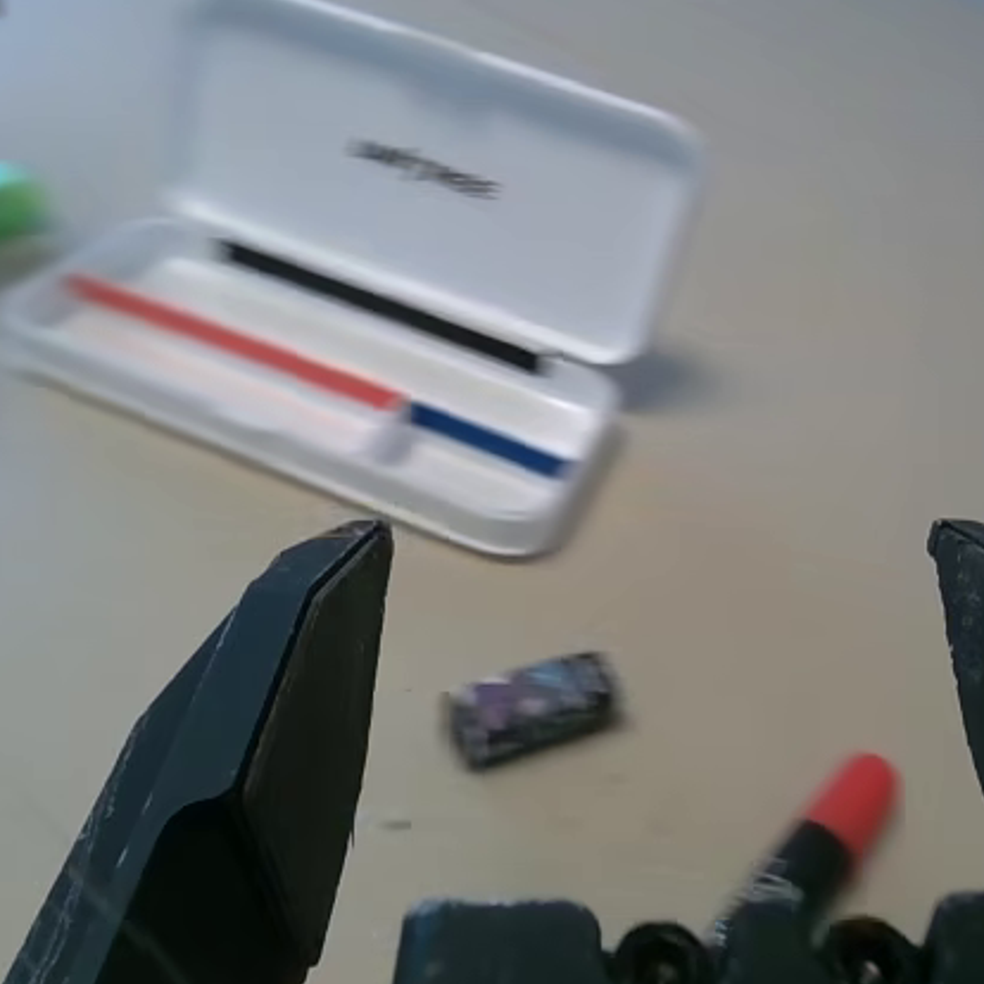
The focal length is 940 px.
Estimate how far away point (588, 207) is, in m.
0.331
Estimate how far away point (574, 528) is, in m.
0.303
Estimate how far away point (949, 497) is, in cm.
34.0
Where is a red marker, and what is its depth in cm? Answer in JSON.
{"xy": [809, 868], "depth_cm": 21.5}
